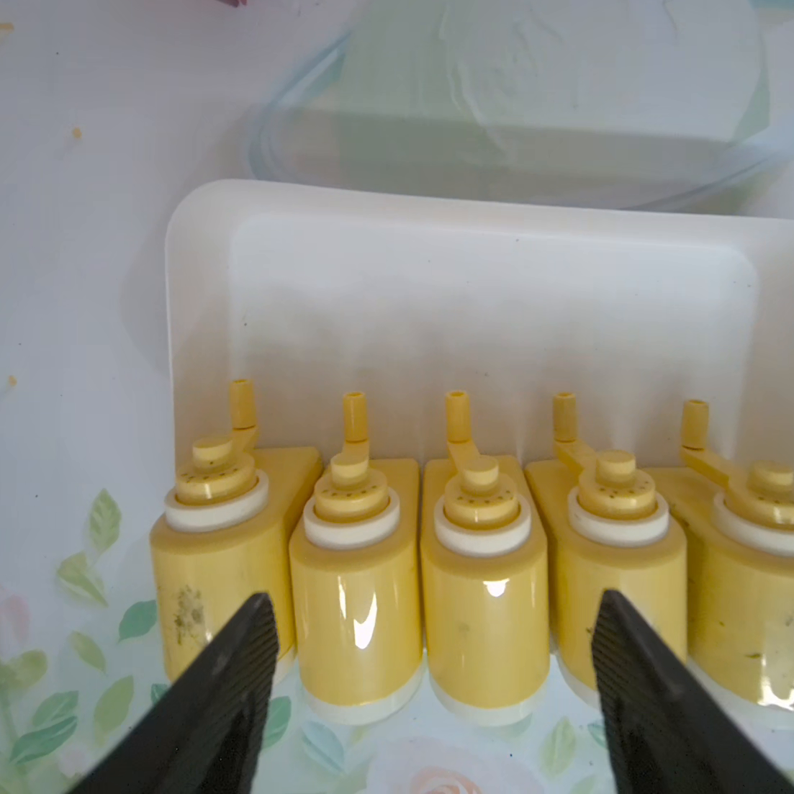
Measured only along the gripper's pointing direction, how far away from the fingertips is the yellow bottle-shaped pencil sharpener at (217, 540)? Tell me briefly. Around 54 millimeters forward.
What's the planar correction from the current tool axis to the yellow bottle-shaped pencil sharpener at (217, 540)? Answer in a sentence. Move the gripper 73 millimeters left and 37 millimeters down.
